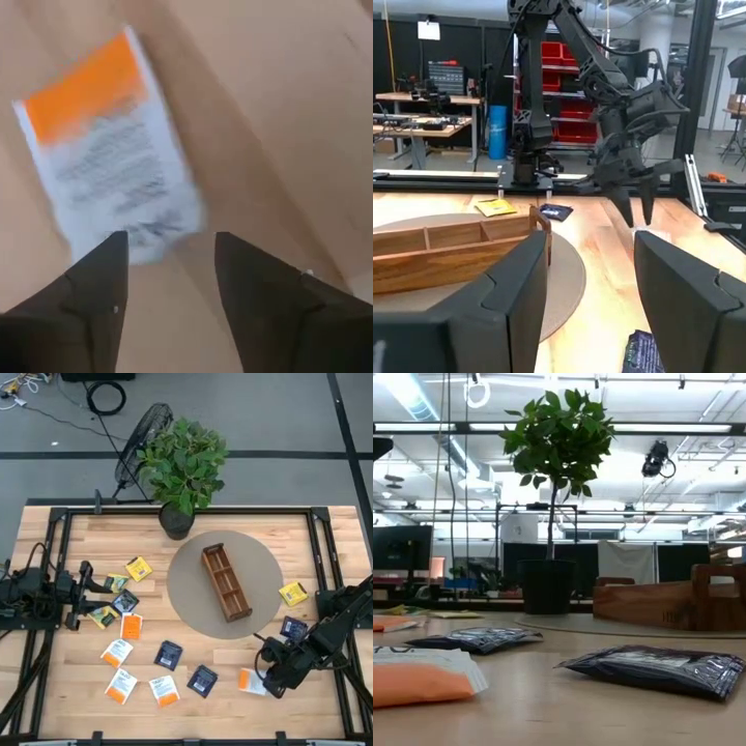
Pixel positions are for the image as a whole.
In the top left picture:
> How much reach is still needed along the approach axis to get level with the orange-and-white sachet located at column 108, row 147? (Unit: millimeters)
About 35mm.
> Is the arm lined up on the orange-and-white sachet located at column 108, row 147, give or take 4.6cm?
Yes.
